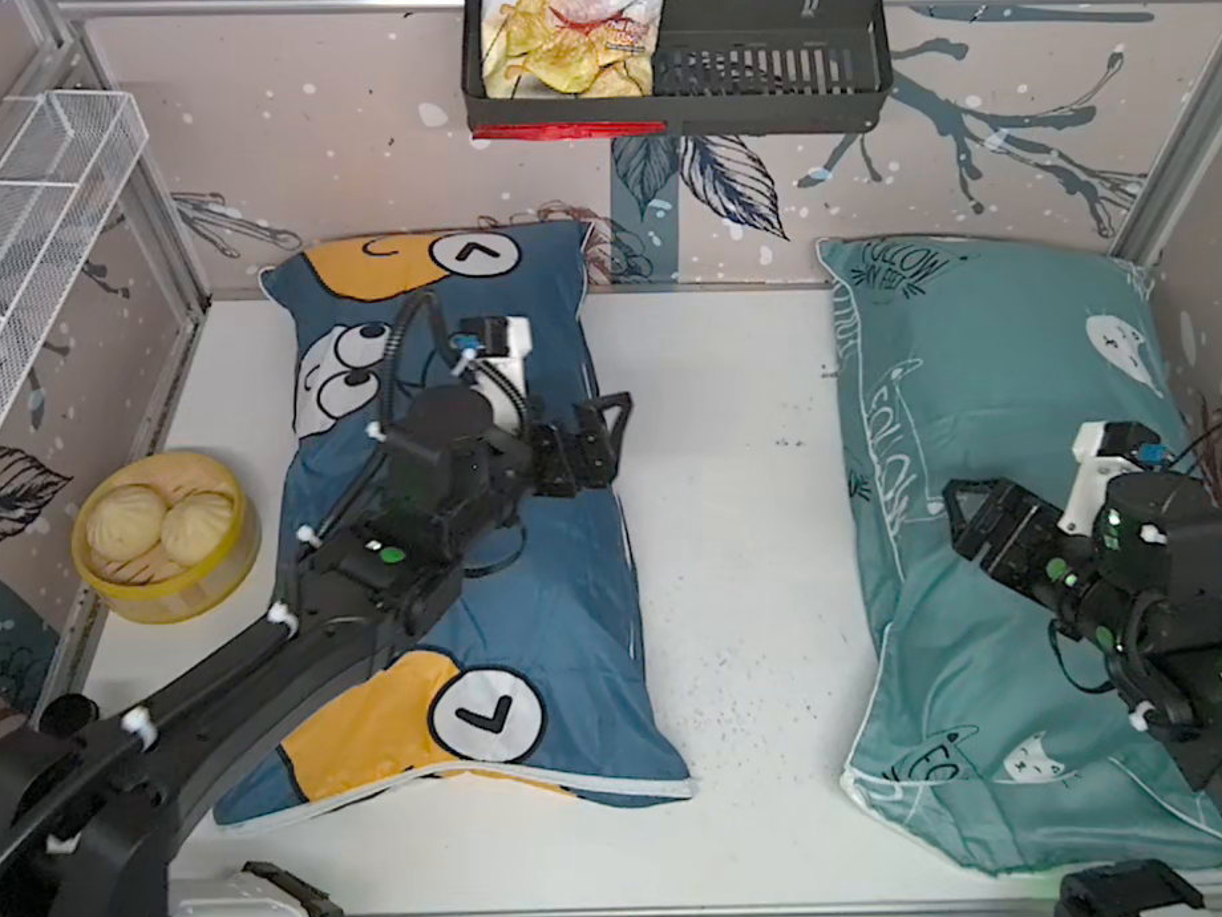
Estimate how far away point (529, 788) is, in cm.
83.8
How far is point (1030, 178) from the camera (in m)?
1.17
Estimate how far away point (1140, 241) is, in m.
1.19
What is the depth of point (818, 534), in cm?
100.1
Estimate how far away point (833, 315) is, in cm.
119.0
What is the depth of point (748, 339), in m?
1.17
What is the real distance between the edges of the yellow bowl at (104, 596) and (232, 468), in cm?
16.8
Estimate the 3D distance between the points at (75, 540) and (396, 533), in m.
0.48
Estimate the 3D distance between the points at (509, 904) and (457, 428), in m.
0.44
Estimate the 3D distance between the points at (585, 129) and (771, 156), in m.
0.31
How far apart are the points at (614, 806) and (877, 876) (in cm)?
22.5
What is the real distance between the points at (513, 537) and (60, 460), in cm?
56.3
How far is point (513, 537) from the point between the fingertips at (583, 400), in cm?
14.3
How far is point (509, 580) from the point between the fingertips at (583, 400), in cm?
16.7
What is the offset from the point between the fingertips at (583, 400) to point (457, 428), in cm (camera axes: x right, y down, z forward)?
-7.6, 1.2, -19.7
